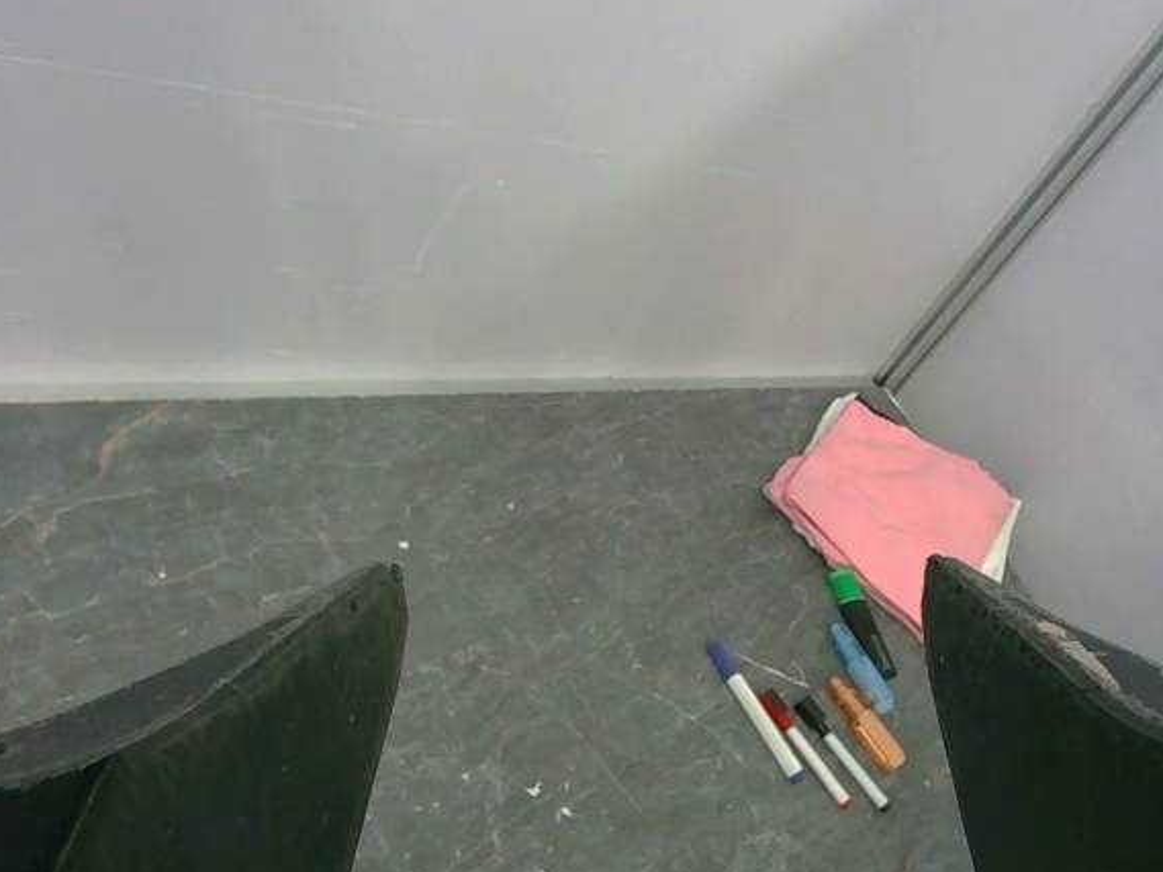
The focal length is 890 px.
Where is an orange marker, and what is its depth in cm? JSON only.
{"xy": [871, 732], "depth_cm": 71.3}
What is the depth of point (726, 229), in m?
0.801
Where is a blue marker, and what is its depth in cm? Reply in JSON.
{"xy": [853, 660], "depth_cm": 74.8}
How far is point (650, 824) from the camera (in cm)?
59.5
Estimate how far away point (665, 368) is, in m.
0.921
